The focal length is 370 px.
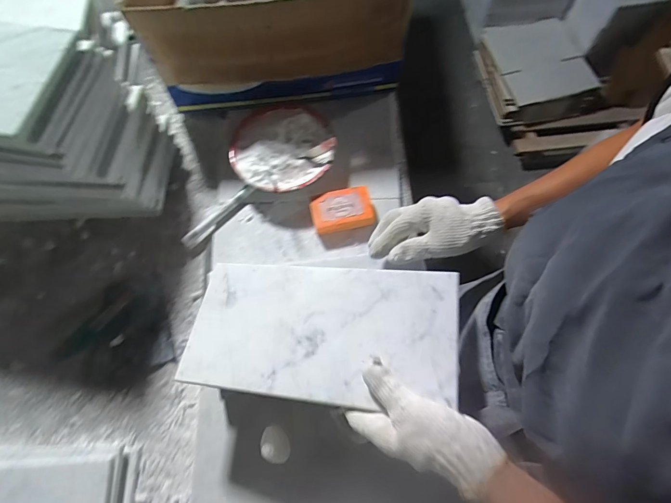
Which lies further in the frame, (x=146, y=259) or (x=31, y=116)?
(x=146, y=259)

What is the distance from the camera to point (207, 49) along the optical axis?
0.565 m

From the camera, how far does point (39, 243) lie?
2.026 ft

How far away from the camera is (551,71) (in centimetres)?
147.1

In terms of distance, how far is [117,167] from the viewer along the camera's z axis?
19.76 inches

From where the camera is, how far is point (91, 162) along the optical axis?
46.4 centimetres

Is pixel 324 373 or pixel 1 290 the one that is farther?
pixel 1 290

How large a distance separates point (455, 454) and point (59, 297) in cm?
60.1

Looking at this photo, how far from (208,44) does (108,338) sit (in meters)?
0.460

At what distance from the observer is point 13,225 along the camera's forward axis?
2.073ft

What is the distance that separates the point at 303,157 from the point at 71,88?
0.999ft

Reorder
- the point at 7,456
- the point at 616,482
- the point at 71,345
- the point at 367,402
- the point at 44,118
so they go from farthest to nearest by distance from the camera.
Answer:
the point at 71,345 > the point at 7,456 > the point at 44,118 > the point at 367,402 > the point at 616,482

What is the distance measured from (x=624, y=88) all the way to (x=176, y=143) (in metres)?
1.739

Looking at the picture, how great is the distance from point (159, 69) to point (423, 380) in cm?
60.7

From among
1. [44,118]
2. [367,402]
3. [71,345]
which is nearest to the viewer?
[367,402]

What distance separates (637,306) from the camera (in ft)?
0.668

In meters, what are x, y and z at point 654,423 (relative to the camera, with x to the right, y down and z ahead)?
(0.156, 0.084, 0.182)

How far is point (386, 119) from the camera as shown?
683 millimetres

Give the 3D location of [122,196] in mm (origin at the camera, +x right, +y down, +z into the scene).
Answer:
(-303, -78, 530)

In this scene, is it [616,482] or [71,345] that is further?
[71,345]

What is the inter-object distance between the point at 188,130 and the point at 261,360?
1.587ft

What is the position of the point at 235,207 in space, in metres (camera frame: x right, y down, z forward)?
(-0.163, -0.071, 0.604)

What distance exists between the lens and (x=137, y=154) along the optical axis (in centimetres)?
54.1
